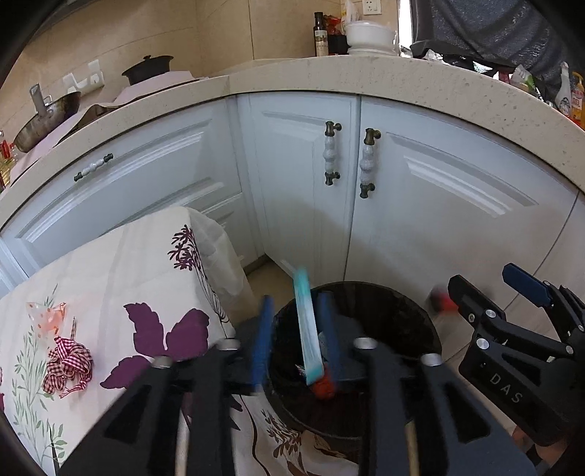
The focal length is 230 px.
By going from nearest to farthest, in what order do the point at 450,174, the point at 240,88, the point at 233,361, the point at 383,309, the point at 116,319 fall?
the point at 233,361 < the point at 116,319 < the point at 450,174 < the point at 383,309 < the point at 240,88

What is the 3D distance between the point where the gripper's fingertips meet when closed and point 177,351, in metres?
0.096

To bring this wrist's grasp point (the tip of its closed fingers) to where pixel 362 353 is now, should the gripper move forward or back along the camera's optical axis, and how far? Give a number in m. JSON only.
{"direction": "back", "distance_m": 0.057}

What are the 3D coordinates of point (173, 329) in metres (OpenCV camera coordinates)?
(-0.096, 0.065, 0.148)

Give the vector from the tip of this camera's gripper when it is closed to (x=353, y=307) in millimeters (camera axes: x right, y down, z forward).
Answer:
(111, 81, 275)

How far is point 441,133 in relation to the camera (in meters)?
0.217

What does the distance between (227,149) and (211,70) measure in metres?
0.556

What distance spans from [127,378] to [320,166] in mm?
448

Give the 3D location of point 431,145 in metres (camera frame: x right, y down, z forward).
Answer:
(0.183, -0.134, 0.239)

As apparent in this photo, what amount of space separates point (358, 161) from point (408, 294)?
0.914 ft

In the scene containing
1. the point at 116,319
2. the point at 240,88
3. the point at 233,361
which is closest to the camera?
the point at 233,361

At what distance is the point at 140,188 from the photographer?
1.562 feet

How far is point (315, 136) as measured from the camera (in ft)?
1.305

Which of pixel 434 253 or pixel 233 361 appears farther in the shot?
pixel 434 253

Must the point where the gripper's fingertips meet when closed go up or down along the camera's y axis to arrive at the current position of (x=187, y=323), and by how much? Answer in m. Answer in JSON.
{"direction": "down", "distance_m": 0.026}

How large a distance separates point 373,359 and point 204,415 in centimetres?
5.8

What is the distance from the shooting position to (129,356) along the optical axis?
0.127 metres

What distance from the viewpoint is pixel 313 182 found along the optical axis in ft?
1.554

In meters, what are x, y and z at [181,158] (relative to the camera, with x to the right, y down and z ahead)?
(-0.310, -0.237, 0.522)

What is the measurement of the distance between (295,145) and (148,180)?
1.293ft

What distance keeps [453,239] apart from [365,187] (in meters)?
0.165

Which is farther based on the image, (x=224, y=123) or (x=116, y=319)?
(x=224, y=123)

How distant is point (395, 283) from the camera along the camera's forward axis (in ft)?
1.399

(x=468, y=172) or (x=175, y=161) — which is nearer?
(x=468, y=172)

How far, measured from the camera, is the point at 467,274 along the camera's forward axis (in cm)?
27.9

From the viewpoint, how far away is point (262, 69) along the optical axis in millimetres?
357

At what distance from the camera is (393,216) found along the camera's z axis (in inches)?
14.02
